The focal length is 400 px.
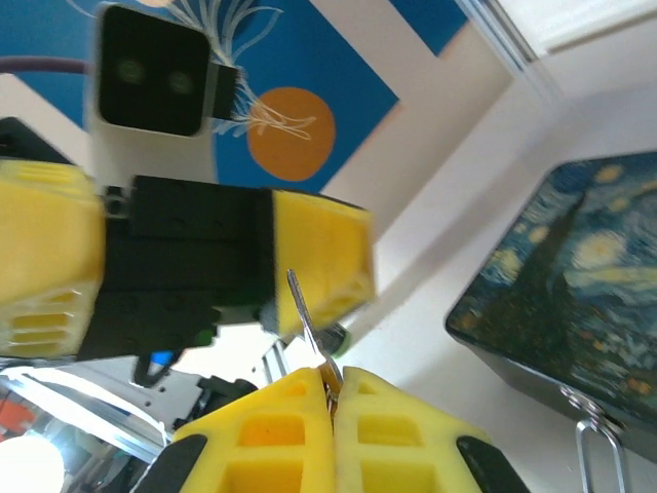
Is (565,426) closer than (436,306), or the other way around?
(565,426)

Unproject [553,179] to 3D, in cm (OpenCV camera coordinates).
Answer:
(19.0, -5.6, 33.4)

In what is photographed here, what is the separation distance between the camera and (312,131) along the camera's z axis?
733mm

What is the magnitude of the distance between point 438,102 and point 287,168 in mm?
330

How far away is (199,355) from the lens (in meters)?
0.756

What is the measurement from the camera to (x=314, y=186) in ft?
2.463

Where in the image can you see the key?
(303, 311)

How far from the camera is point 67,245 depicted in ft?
0.250

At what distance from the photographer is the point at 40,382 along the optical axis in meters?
0.588

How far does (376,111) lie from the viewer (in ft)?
2.494

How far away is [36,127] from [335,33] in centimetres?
52.0

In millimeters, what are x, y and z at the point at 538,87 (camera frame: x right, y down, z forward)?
(356, -267, 672)

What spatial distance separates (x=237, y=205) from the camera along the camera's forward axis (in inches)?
6.90

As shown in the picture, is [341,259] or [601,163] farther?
[601,163]

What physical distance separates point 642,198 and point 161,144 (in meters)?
0.283

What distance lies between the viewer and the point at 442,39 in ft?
2.534

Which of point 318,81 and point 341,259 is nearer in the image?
point 341,259

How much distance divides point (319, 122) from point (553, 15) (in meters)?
0.446
